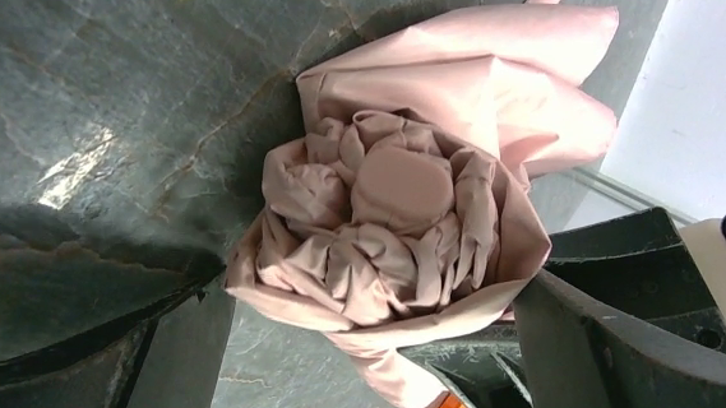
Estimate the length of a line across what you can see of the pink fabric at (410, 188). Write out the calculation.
Real size ≈ 11.7 cm
Opposite edges: (329, 337), (511, 5)
Size in the image = √((511 − 329)² + (337 − 5)²) = 379 px
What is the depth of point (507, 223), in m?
0.134
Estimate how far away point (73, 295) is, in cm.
10.9
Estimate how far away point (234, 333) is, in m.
0.171
